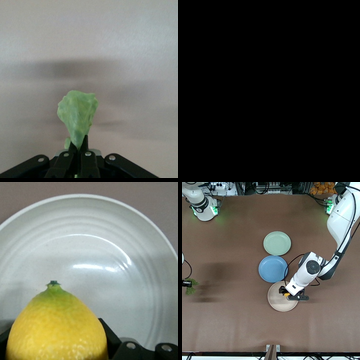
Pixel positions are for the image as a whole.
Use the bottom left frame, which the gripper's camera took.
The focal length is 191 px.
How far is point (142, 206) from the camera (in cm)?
19.6
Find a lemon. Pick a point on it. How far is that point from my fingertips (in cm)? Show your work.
Where the fingertips would meet: pixel (62, 329), depth ≈ 16.4 cm
Lemon: pixel (57, 333), depth ≈ 9.6 cm
Forward = object depth − fingertip depth = 9.6 − 16.4 = -6.8 cm
Right of the fingertips ≈ 0.1 cm
Down from the fingertips ≈ -2.4 cm
Straight-line distance = √(forward² + right² + down²) = √((-6.8)² + 0.1² + (-2.4)²) = 7.2 cm
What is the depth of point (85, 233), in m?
0.167
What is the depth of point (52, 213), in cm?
15.3
